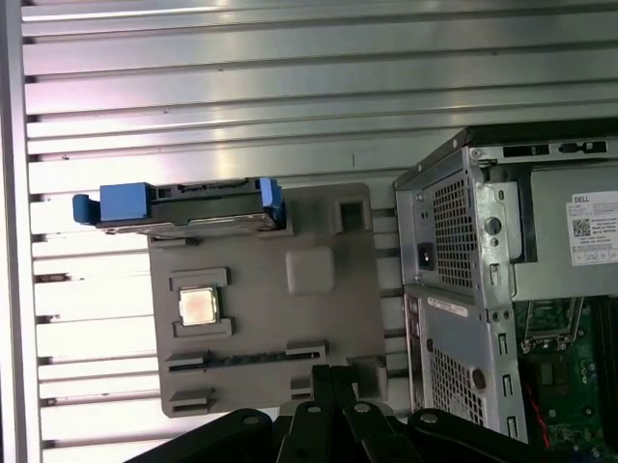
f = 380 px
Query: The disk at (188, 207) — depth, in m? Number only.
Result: 0.222
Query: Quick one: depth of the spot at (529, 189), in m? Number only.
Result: 0.211
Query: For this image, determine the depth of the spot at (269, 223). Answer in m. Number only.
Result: 0.281
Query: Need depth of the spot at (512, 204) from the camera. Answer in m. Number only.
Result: 0.210
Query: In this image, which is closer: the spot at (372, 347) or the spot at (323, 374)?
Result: spot at (323, 374)
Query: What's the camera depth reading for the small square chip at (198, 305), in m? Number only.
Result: 0.352
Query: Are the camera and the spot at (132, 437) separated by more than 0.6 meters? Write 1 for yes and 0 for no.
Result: 0
